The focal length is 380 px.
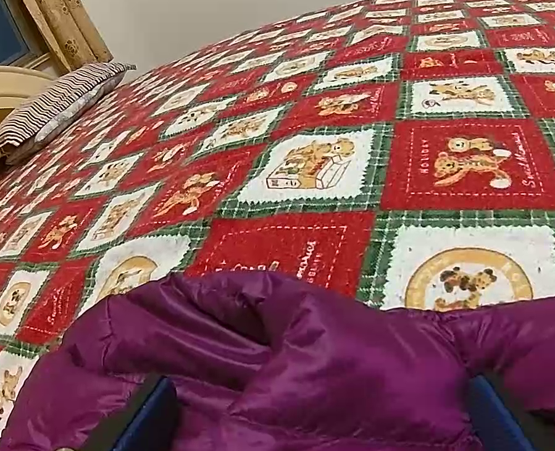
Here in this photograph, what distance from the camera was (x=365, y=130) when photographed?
0.25 meters

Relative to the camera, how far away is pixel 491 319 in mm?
98

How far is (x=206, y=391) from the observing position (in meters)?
0.11

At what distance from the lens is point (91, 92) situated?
3.830 feet

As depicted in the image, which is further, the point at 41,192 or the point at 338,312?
the point at 41,192

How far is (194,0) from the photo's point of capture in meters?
1.68

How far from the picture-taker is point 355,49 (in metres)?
0.44

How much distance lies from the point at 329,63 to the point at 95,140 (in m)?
0.44

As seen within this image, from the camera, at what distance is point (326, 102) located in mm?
314

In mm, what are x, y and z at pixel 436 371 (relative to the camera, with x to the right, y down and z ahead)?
(43, 39, 91)

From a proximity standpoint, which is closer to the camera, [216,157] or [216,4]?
[216,157]

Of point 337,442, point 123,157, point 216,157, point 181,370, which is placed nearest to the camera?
point 337,442

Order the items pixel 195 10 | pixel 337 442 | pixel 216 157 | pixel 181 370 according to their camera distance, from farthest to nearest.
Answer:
pixel 195 10
pixel 216 157
pixel 181 370
pixel 337 442

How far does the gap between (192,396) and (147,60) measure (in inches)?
87.01

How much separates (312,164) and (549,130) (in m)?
0.15

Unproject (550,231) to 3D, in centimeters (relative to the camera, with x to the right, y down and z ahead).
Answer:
(11.6, 0.0, 13.2)

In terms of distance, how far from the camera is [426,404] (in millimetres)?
84

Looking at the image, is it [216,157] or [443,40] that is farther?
[443,40]

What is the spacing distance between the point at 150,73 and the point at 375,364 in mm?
1246

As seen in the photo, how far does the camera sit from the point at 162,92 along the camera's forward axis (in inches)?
27.73

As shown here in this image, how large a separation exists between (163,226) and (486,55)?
33.3 centimetres

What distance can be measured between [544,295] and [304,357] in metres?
0.10

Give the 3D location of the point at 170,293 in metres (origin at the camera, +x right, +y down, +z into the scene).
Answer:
(-0.040, 0.024, 0.135)
